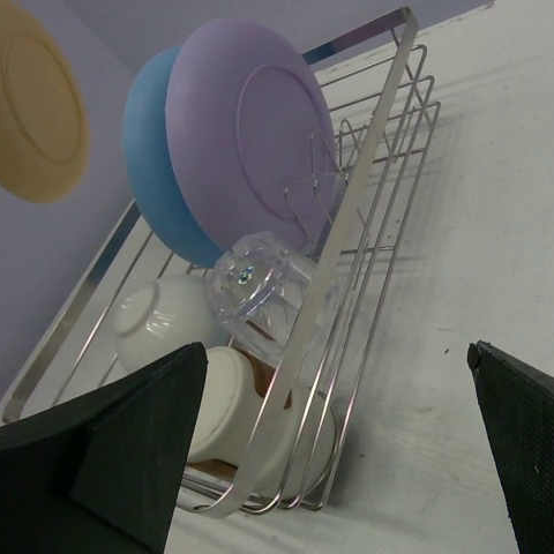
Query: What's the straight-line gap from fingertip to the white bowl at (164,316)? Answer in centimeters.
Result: Distance from the claw tips to the white bowl at (164,316) is estimated at 27.3 cm.
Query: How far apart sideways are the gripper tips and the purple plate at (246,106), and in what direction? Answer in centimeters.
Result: The sideways correction needed to align the end effector with the purple plate at (246,106) is 6.6 cm left.
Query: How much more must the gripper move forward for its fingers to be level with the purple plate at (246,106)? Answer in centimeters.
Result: Moving straight along its axis, the tool tip reaches the level of the purple plate at (246,106) after 22.5 cm.
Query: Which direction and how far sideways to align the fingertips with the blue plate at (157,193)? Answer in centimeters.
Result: The lateral offset of the blue plate at (157,193) from the gripper fingertips is 13.5 cm left.
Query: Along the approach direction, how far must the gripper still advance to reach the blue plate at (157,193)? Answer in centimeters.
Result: Depth-wise, along the approach, the blue plate at (157,193) lies in front of the fingers by 18.6 cm.
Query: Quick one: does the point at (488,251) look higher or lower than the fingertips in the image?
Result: In the image, the point at (488,251) appears higher than the fingertips.
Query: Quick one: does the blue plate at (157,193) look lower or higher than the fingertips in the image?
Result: The blue plate at (157,193) is higher in the image.
